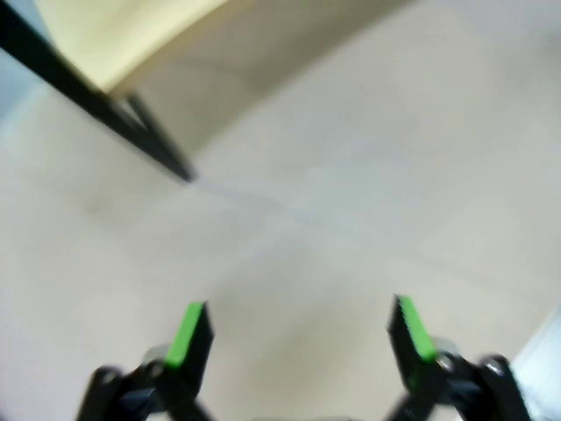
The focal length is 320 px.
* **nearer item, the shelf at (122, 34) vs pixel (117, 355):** shelf at (122, 34)
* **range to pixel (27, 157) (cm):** 28.0
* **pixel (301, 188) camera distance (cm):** 28.5
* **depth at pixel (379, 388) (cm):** 27.0
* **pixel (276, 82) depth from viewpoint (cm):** 29.3
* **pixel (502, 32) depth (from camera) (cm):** 31.0
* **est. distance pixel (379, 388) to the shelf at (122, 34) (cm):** 34.5
